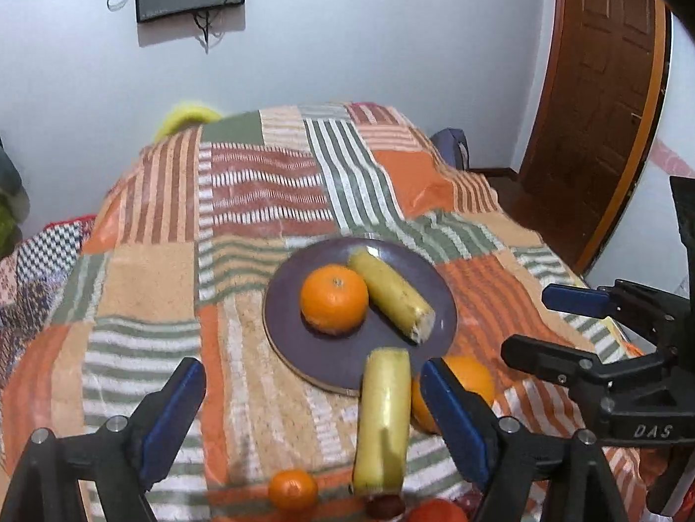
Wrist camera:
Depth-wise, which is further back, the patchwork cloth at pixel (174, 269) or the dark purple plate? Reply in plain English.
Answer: The patchwork cloth, I'd say.
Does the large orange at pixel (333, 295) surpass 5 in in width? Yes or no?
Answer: No
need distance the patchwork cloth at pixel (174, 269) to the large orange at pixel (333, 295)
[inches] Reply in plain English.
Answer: Roughly 8.1 in.
